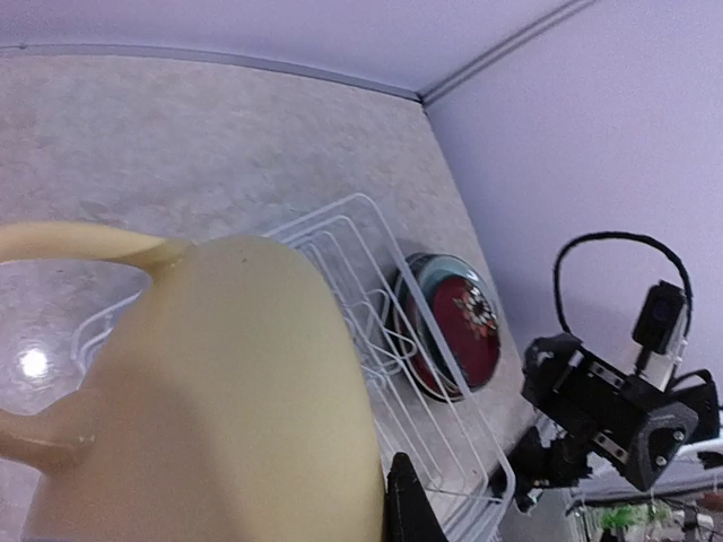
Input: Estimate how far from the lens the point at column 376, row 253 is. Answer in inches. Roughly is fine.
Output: Approx. 22 in
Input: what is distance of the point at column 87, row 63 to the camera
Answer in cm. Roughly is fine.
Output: Approx. 33 cm
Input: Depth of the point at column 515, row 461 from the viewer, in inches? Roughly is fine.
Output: Approx. 25 in
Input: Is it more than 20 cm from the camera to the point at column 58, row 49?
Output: Yep
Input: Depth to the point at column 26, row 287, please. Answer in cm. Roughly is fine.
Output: Approx. 25 cm
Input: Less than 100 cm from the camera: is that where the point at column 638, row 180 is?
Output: Yep
